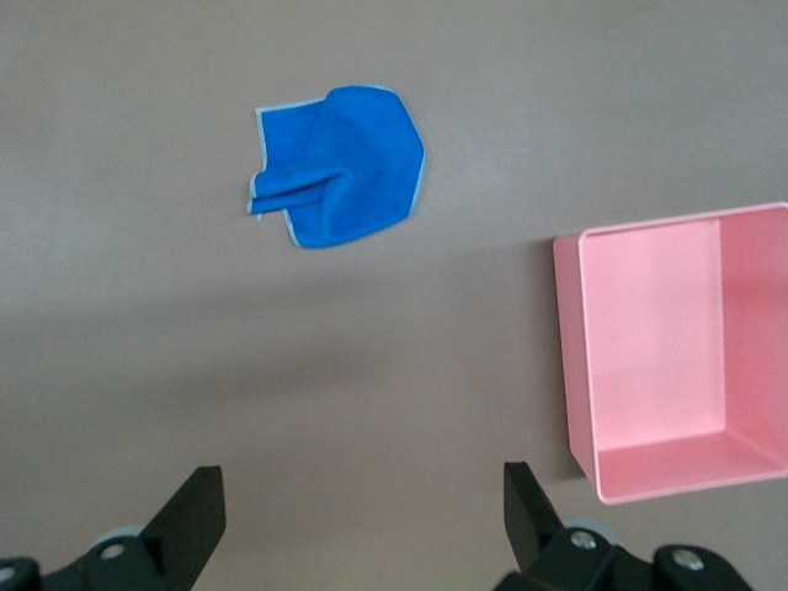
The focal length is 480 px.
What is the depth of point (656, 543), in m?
0.679
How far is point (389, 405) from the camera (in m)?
0.628
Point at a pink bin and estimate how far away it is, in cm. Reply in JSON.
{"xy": [571, 357], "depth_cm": 58.6}
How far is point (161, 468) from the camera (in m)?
0.626
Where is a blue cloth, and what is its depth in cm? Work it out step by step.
Pixel: (340, 165)
Endpoints: (250, 192), (421, 142)
Size in pixels = √((421 − 250)² + (192 − 142)²) = 178 px
Physical size ≈ 21.1 cm
Distance from the camera = focal length × physical size / size in pixels = 480 × 21.1 / 178 = 56.9 cm
